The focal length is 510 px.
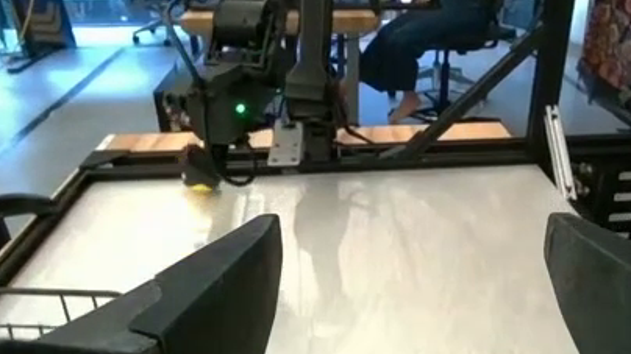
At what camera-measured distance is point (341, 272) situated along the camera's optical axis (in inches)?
23.92

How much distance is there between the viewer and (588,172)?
834 mm

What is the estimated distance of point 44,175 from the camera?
256.5cm

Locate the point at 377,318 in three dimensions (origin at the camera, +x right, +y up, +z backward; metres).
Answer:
(0.066, -0.150, -0.538)

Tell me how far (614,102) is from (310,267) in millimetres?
3383

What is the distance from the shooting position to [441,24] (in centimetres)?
242.5

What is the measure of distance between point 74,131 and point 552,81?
2829 mm

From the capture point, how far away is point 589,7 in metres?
3.40

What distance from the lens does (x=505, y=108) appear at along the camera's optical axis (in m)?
2.78

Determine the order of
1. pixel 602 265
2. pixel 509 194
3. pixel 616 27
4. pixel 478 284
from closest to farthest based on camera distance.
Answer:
1. pixel 602 265
2. pixel 478 284
3. pixel 509 194
4. pixel 616 27

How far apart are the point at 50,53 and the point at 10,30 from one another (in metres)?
0.36

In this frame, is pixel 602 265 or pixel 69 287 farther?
pixel 69 287

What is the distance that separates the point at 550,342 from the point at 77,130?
9.870 ft

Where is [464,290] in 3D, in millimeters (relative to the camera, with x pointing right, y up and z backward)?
(170, -129, -566)

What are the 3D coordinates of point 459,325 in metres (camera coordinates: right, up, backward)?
(0.151, -0.154, -0.522)

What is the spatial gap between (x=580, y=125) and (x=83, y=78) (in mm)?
3469

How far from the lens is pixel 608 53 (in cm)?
326.5

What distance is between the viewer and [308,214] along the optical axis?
0.72m

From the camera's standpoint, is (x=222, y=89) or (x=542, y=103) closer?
(x=222, y=89)

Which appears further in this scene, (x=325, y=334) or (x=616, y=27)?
(x=616, y=27)

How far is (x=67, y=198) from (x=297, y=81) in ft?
1.20

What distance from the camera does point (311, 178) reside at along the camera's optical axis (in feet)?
2.64

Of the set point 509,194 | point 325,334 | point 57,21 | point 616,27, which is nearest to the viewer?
point 325,334
